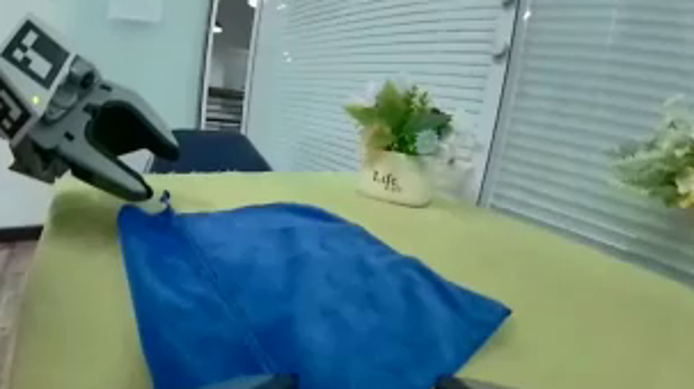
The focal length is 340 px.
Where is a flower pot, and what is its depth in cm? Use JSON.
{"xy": [392, 177], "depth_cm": 52.2}
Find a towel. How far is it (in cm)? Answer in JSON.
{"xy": [271, 287], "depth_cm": 23.5}
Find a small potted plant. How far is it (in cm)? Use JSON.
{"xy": [404, 129], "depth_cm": 50.0}
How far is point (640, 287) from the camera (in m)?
0.332
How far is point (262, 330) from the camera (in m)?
0.189
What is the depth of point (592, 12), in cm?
42.7
